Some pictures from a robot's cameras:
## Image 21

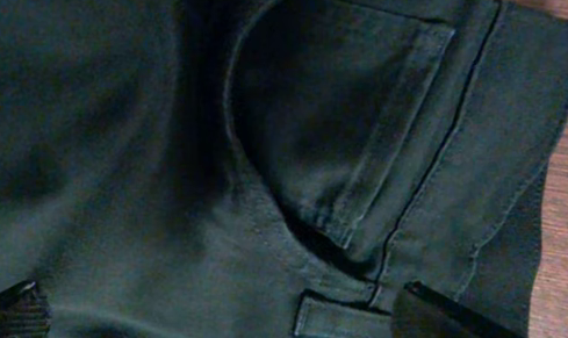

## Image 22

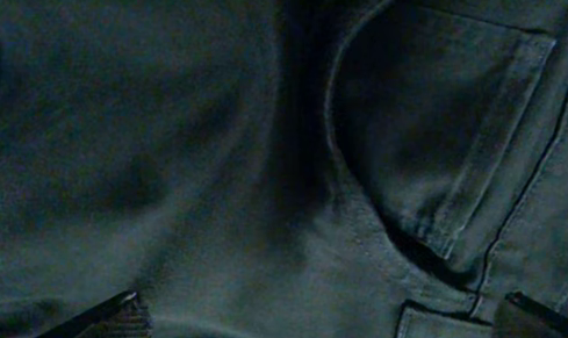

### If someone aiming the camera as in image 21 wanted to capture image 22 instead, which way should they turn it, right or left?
Left

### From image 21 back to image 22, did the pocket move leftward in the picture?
No

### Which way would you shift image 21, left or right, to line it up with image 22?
Right

